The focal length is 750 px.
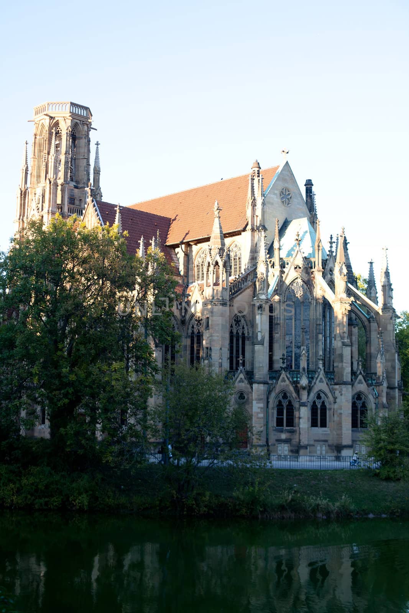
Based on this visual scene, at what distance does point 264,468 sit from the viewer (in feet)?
141

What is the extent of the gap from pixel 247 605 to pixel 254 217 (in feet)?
127

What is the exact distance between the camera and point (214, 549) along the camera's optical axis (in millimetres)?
32750

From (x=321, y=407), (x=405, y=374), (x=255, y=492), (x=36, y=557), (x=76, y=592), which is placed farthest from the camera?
(x=405, y=374)

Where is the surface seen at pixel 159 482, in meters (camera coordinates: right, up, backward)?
(-2.49, -9.81, -41.44)

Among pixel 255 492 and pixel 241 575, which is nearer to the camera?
pixel 241 575

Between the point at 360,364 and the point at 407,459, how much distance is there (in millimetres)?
10618

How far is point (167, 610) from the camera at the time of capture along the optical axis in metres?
24.1

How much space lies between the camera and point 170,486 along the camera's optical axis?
131 feet

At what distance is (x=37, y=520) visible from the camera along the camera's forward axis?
36.3 m

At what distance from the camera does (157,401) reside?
1970 inches

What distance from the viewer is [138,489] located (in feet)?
134

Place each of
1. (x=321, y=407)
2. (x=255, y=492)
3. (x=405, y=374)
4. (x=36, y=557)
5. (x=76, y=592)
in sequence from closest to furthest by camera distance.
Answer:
1. (x=76, y=592)
2. (x=36, y=557)
3. (x=255, y=492)
4. (x=321, y=407)
5. (x=405, y=374)

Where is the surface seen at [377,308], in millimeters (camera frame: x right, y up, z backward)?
(13361, -193, -57625)

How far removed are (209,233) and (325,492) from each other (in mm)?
27648

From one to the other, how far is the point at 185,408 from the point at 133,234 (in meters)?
26.6

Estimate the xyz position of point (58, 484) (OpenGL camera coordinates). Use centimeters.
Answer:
(-763, -930, -3903)

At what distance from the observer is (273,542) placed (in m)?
34.5

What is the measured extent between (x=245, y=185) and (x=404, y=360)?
81.0 feet

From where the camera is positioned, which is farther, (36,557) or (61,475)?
(61,475)

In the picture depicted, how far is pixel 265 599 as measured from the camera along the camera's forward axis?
25.6m

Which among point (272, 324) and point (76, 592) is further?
point (272, 324)

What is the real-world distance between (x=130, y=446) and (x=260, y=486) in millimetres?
7372
